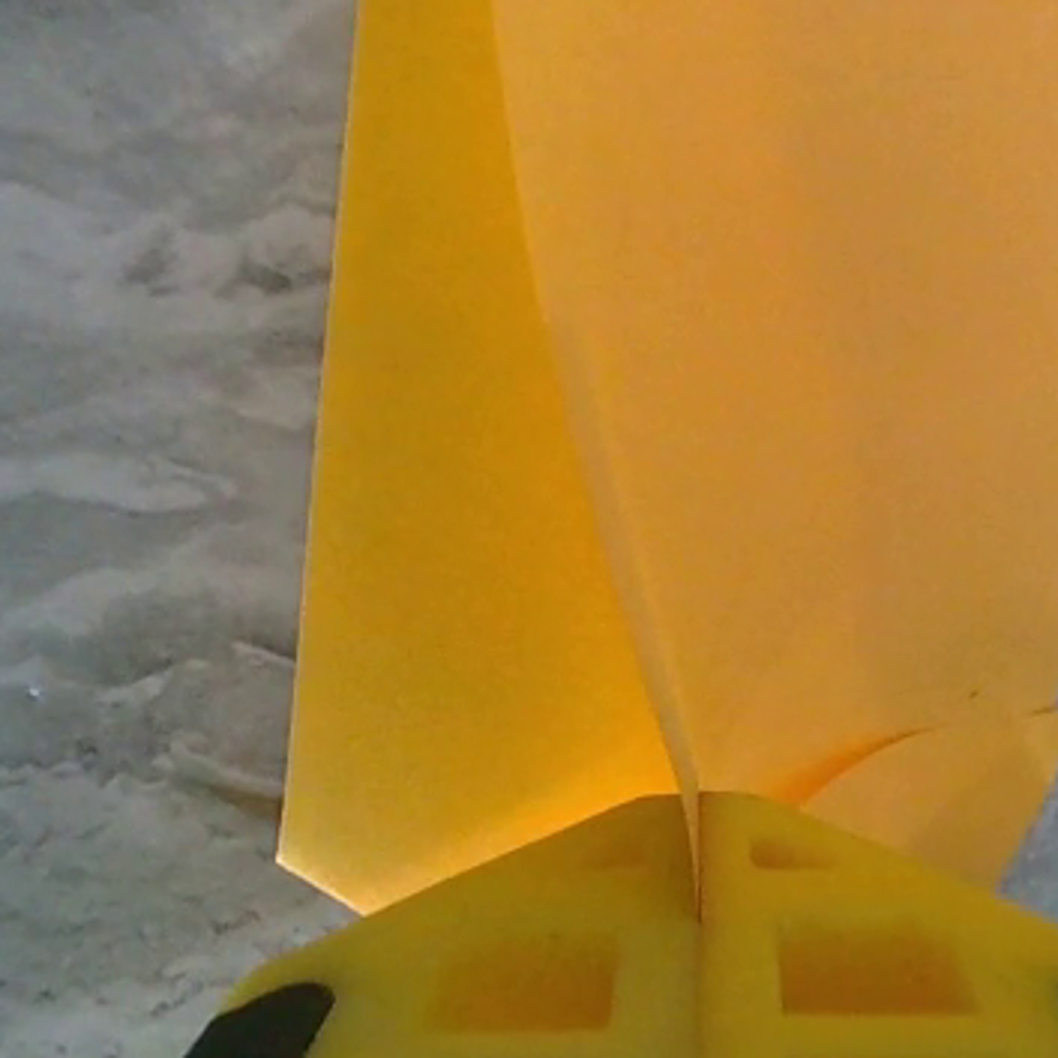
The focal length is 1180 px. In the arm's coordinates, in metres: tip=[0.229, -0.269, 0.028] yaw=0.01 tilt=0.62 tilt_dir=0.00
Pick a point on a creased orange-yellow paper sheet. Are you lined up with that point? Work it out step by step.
Creased orange-yellow paper sheet: at (843, 244)
Going straight down, the gripper lands at: (600, 766)
Error right in the picture ≈ 0.024 m
Error up in the picture ≈ 0.043 m
Picture right, in the arm's axes = (cos(yaw), sin(yaw)) = (cos(0.01), sin(0.01)) = (1.000, 0.010)
Picture up, in the arm's axes = (-sin(yaw), cos(yaw)) = (-0.010, 1.000)
Move = error right × picture right + error up × picture up = 0.024 × (1.000, 0.010) + 0.043 × (-0.010, 1.000) = (0.024, 0.043) m
New position = tip + move = (0.229, -0.269) + (0.024, 0.043) = (0.253, -0.226) m
Length of the move = √(0.024² + 0.043²) = 0.049 m
Lined up (within 0.02 m)? 0.049 ≥ 0.02, so no
